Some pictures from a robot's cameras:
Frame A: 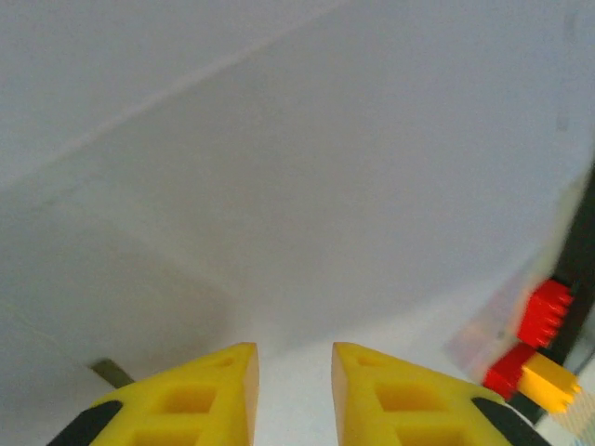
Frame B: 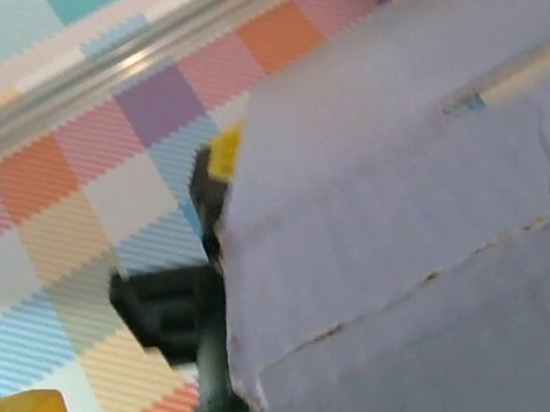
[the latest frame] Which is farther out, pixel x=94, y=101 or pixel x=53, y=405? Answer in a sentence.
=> Pixel x=94, y=101 is further away.
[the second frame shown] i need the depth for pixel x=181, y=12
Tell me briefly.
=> Somewhere near 74.7 centimetres.
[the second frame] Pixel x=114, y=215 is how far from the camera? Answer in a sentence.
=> I'd estimate 69.5 centimetres.
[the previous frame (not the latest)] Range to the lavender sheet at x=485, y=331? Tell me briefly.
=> Depth: 30.1 centimetres.
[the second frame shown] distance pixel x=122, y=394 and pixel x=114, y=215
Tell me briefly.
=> roughly 19.9 centimetres
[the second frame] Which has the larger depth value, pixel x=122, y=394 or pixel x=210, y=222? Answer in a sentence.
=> My answer is pixel x=122, y=394.
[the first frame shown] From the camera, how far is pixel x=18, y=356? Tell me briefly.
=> Somewhere near 8.7 centimetres.
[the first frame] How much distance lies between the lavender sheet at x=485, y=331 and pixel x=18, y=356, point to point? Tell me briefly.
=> approx 31.8 centimetres
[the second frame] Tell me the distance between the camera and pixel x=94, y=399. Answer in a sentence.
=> Pixel x=94, y=399 sits about 62.7 centimetres away.
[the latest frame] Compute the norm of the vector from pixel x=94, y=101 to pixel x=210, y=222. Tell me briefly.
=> Approximately 60.1 centimetres.
